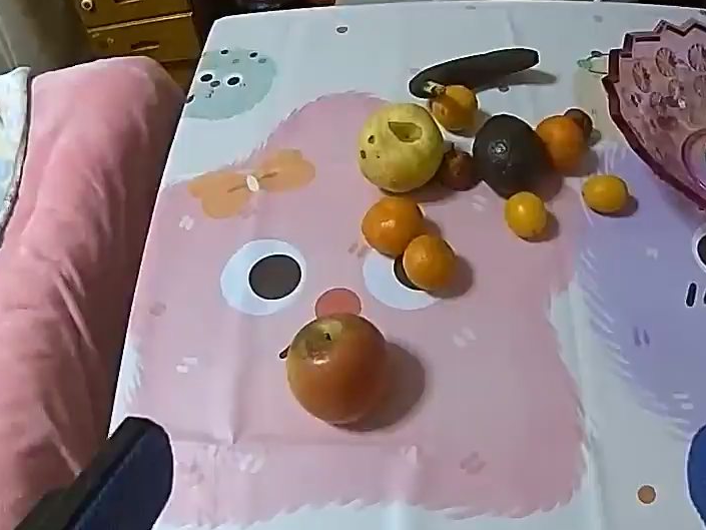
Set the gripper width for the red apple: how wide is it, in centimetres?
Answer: approx. 6.2 centimetres
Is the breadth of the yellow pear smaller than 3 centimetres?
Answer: no
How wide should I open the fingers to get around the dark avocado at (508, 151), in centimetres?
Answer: approx. 6.1 centimetres
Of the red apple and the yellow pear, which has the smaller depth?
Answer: the red apple
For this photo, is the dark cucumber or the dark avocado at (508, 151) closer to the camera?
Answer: the dark avocado
